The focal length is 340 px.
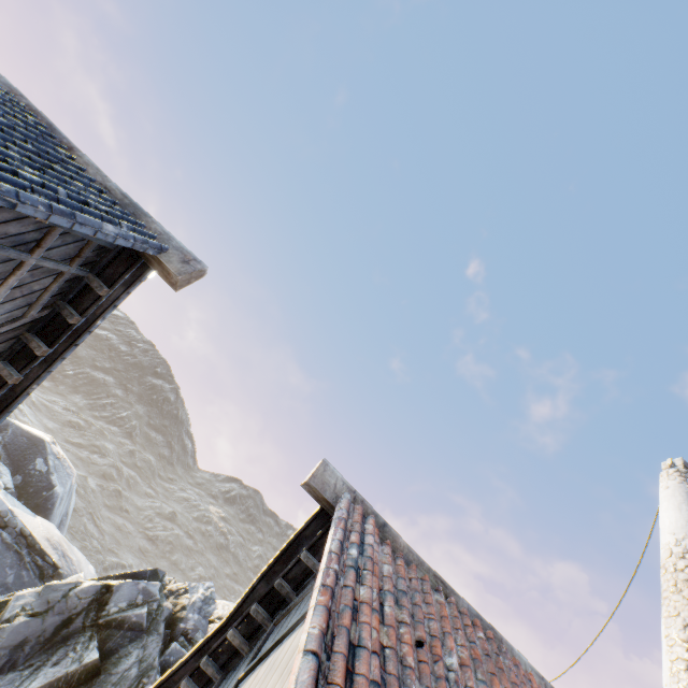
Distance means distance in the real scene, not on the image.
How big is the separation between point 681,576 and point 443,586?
538 cm

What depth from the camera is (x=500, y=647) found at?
3814 millimetres

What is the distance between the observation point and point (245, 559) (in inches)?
3044

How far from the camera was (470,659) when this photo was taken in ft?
10.7

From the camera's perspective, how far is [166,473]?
261 ft

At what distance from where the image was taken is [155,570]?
990cm

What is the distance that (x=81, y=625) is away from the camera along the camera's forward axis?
780cm

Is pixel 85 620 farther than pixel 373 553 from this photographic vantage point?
Yes

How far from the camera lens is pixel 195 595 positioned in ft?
32.2

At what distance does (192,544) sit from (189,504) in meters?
14.7

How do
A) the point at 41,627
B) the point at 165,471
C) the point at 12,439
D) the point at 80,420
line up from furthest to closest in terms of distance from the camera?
the point at 165,471
the point at 80,420
the point at 12,439
the point at 41,627

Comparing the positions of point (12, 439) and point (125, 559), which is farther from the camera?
point (125, 559)

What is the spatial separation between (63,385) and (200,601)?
78.4m

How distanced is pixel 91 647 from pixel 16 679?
1178 millimetres

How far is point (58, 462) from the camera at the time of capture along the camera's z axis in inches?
790

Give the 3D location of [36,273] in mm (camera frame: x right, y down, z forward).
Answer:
(-2971, -679, 3318)

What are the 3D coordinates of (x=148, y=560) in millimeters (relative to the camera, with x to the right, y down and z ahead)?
(-25594, 28415, 45125)

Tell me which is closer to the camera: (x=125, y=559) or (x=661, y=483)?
(x=661, y=483)

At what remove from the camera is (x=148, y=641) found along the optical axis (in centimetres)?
803

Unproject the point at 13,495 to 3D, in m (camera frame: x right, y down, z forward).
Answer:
(-15.22, 6.95, 15.84)

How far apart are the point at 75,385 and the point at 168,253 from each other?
86.3m

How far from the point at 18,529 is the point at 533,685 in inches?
565

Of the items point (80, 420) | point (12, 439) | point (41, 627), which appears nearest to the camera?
point (41, 627)
